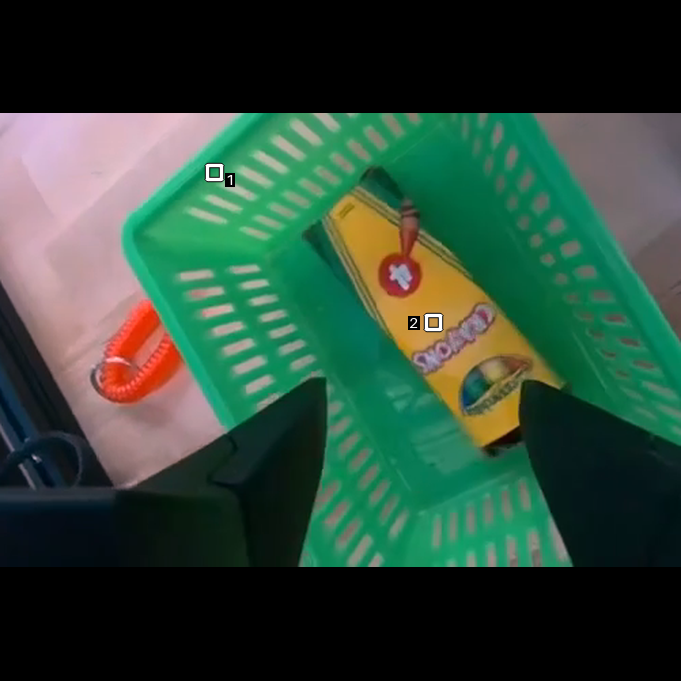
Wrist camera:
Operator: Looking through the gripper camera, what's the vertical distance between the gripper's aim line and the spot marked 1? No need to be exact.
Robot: Just 5 centimetres up.
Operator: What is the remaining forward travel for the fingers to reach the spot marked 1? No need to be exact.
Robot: Around 3 centimetres forward.
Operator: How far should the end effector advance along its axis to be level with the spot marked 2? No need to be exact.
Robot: I'd say 4 centimetres.
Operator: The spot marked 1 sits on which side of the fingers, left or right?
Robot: Should be left.
